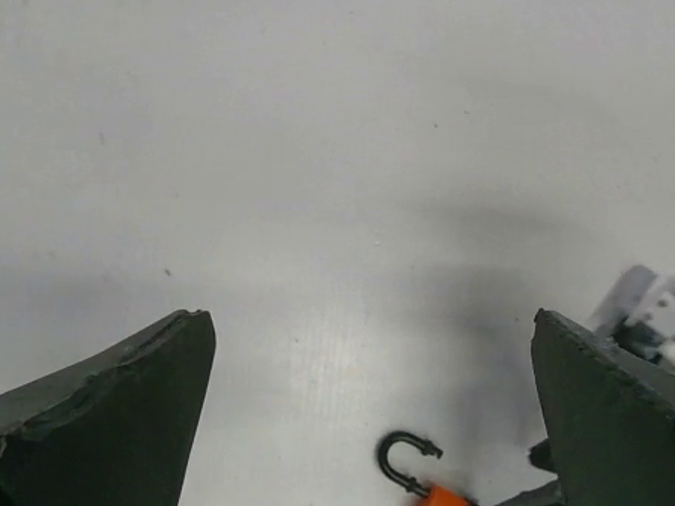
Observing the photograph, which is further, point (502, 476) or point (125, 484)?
point (502, 476)

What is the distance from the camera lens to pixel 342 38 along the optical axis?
410 millimetres

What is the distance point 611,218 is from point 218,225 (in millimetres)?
295

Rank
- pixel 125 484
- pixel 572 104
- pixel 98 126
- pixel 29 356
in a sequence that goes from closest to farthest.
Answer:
1. pixel 125 484
2. pixel 29 356
3. pixel 98 126
4. pixel 572 104

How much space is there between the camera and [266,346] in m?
0.373

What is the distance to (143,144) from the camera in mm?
371

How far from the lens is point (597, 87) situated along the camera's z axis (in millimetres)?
457

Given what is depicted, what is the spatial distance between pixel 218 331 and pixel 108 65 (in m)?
0.179

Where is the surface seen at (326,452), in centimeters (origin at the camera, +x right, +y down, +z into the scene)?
(-0.6, 12.7, 37.4)

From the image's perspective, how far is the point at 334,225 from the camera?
0.393 m

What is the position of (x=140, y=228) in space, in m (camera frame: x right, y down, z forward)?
(-0.119, -0.015, 0.364)

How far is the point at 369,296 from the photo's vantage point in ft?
1.289

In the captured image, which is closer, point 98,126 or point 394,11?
point 98,126

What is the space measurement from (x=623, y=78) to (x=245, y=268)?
339 mm

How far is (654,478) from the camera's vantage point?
0.266ft

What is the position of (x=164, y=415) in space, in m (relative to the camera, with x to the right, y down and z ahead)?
(-0.035, 0.033, 0.121)

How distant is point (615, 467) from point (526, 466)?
1.120ft

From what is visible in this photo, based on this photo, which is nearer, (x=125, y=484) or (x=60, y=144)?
(x=125, y=484)

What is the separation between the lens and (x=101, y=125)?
366 mm

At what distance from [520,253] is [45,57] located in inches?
13.28

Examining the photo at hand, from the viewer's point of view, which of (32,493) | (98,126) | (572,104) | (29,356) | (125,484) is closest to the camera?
(32,493)

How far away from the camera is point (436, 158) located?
416mm

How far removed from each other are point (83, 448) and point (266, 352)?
0.937 ft
